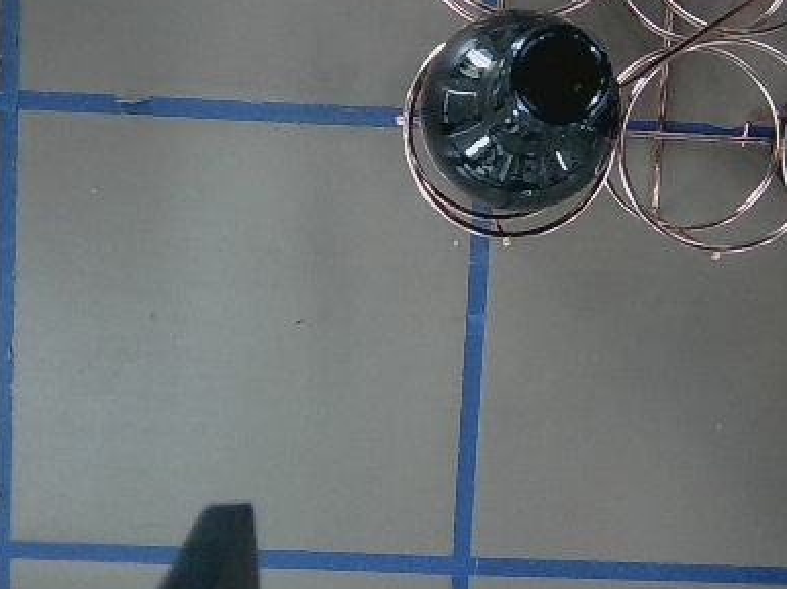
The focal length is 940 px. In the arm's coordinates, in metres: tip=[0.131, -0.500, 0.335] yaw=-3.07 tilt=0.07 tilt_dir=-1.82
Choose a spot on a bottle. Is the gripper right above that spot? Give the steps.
Bottle: pixel (520, 88)
Where the gripper would land: (480, 263)
Error right in the image ~ 0.003 m
Error up in the image ~ 0.076 m
Image right, in the arm's axes = (cos(yaw), sin(yaw)) = (cos(-3.07), sin(-3.07)) = (-0.997, -0.072)
Image up, in the arm's axes = (-sin(yaw), cos(yaw)) = (0.072, -0.997)
Move = error right * image right + error up * image up = 0.003 * (-0.997, -0.072) + 0.076 * (0.072, -0.997) = (0.002, -0.076) m
Goal = tip + move = (0.131, -0.500) + (0.002, -0.076) = (0.133, -0.576) m
Length of the move = sqrt(0.002**2 + (-0.076)**2) = 0.076 m
Lined up (within 0.02 m)? 0.076 >= 0.02, so no
